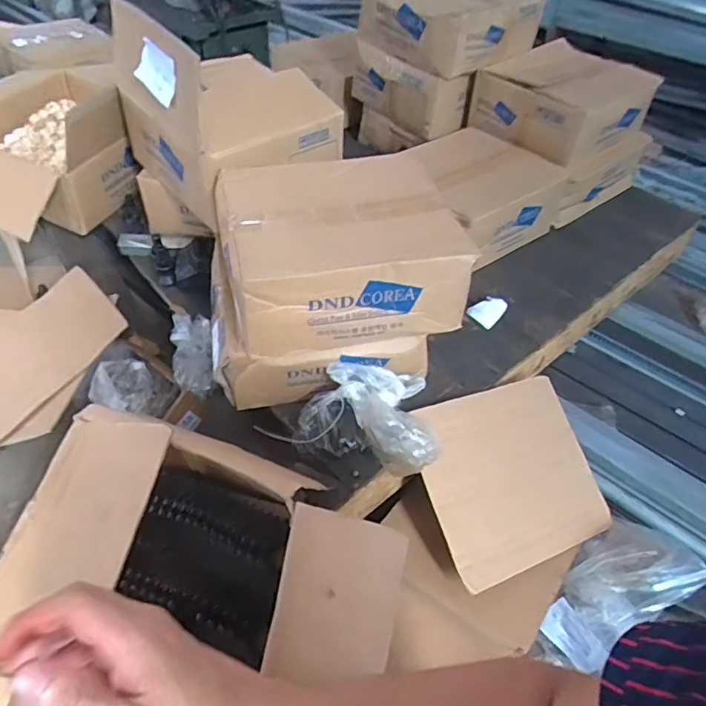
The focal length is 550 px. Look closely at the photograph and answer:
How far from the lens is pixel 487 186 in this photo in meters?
1.02

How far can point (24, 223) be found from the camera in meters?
1.02

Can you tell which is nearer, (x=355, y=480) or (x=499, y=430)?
(x=355, y=480)

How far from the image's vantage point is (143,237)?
1.06 m

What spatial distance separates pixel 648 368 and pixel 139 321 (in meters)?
1.04

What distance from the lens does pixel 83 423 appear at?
2.258 feet

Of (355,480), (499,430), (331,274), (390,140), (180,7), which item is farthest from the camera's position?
(180,7)

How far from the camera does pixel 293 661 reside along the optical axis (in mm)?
550

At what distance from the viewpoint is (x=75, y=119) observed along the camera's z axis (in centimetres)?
92.9

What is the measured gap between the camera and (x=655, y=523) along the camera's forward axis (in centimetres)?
87.5

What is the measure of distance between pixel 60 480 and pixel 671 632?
2.066 feet

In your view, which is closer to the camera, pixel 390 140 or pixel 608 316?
pixel 608 316

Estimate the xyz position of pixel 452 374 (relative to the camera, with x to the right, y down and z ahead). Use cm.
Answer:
(16.3, 3.5, 89.4)

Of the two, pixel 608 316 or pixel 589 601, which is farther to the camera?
pixel 608 316

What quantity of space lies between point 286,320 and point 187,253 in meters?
0.40

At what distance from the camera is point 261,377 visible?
79.1 centimetres

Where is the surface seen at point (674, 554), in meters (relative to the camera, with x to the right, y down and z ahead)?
(0.451, 0.283, 0.768)

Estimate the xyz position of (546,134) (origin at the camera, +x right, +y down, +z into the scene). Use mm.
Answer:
(411, -464, 1162)

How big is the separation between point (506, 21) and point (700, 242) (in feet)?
2.71

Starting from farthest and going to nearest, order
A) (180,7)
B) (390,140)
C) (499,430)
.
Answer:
(180,7)
(390,140)
(499,430)

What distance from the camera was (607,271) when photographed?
1.11 meters

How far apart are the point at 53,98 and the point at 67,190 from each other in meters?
0.36

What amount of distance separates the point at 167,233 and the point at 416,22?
0.70 m
